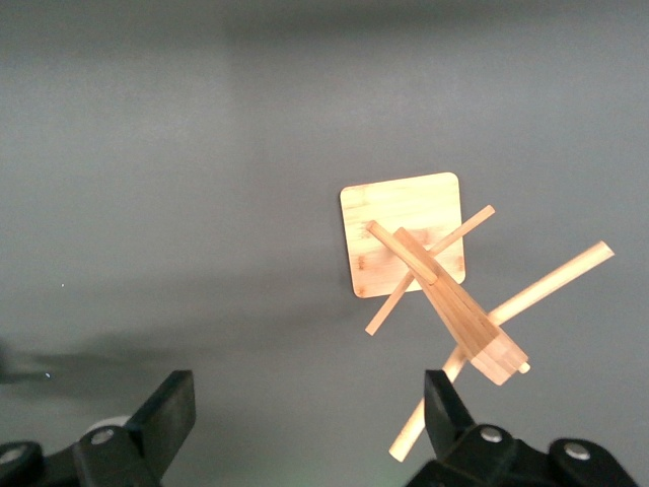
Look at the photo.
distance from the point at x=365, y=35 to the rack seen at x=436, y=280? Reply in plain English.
About 34.8 cm.

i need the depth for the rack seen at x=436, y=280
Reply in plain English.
Depth: 33.5 cm.

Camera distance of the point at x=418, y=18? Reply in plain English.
It's 50.0 cm away.

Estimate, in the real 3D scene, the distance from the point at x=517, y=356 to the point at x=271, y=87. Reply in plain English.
It's about 43.9 cm.

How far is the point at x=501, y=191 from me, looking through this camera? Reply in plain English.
Somewhere near 54.8 cm.

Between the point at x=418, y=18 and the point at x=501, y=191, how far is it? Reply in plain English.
~25.4 cm

